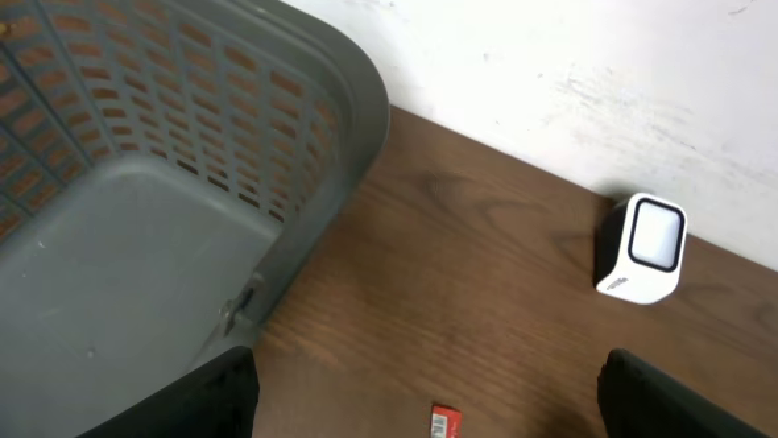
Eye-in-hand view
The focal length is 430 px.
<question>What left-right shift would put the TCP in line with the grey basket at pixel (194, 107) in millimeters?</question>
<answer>203 to the left</answer>
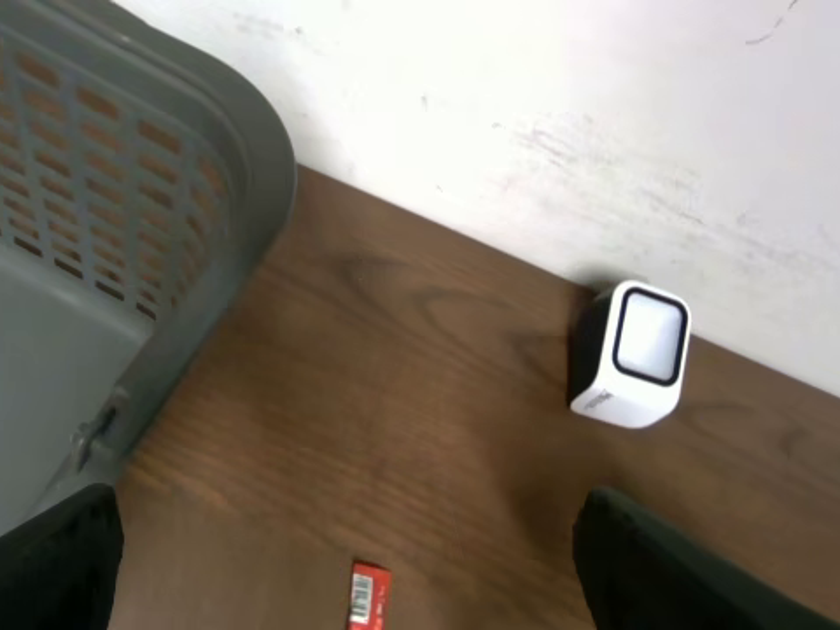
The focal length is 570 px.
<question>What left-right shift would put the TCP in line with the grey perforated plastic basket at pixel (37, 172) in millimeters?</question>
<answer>207 to the left</answer>
